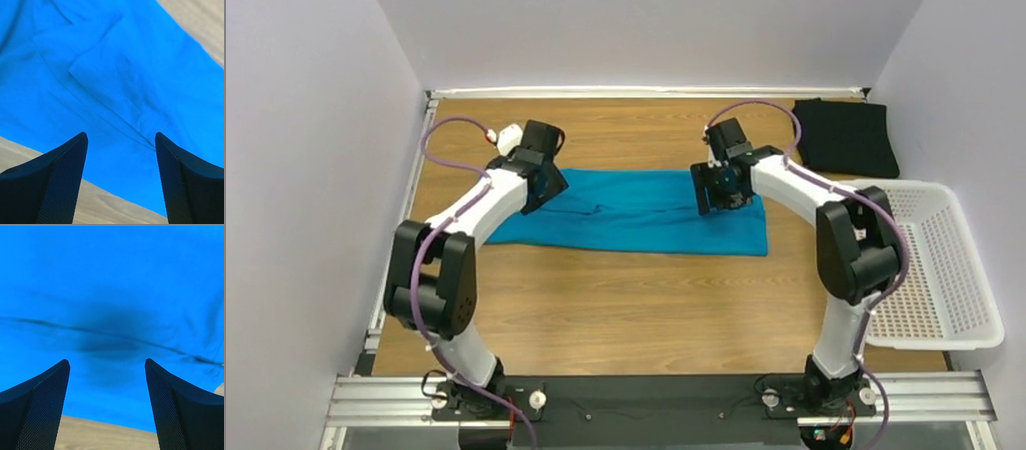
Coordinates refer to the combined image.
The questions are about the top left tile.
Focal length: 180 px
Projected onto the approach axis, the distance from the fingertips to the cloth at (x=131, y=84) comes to 3.0 in.
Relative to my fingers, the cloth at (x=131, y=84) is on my right.
